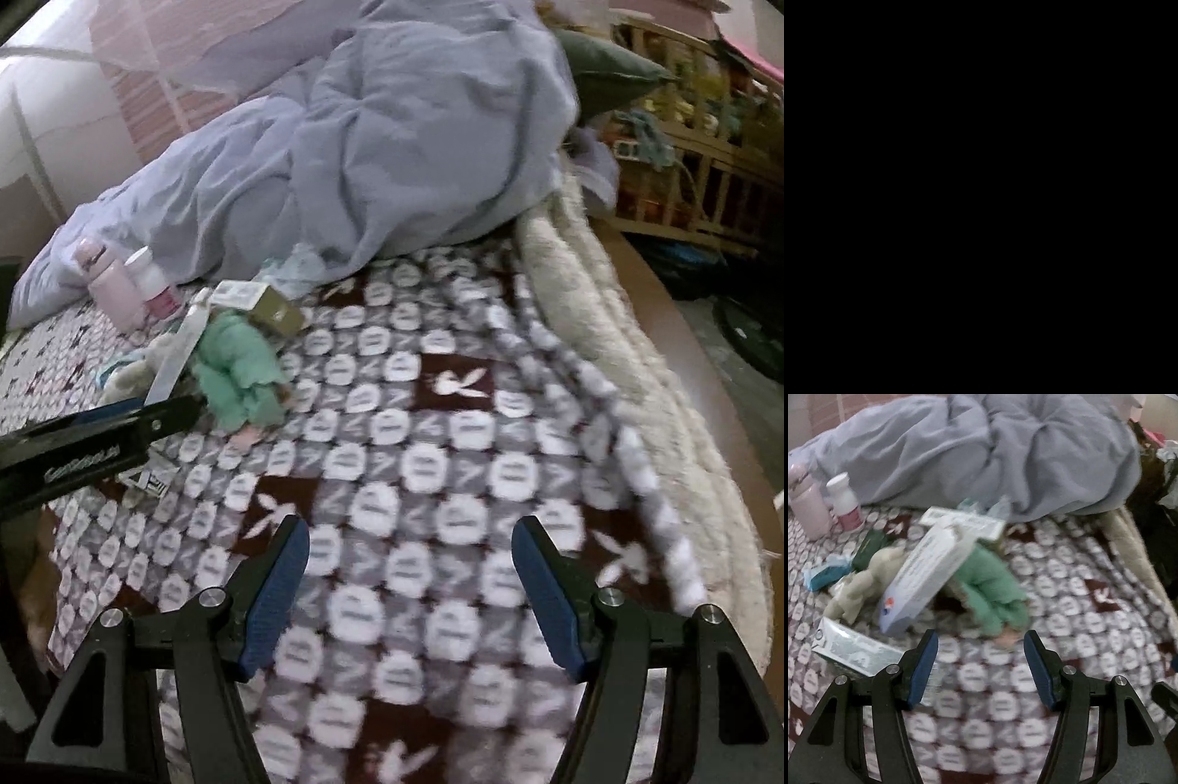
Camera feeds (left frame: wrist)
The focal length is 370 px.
Prompt: Of point (649, 198) and point (140, 582), which one is farther from the camera?
Response: point (649, 198)

Prompt: How far off is point (598, 286) from whoever took this picture? (in cm)
Response: around 21.1 cm

Prompt: Check the photo: how much farther is point (541, 459) than point (469, 684)? (in cm)
Response: around 6.8 cm

Prompt: I need the actual distance from point (598, 286) to point (469, 684), not the on-screen one. (in cm)
Response: around 23.6 cm

Prompt: Length of the straight line joining point (541, 459) and point (140, 582)? (in cm)
Response: around 26.6 cm

Prompt: What's the depth of point (640, 158) in this frame? (in cm)
Response: around 59.0 cm

Prompt: Give the depth of point (141, 552) relative to the camera. (in cm)
Response: around 20.3 cm

Prompt: Checking: how far is point (649, 198) from point (141, 552)? (in cm)
Response: around 116.9 cm

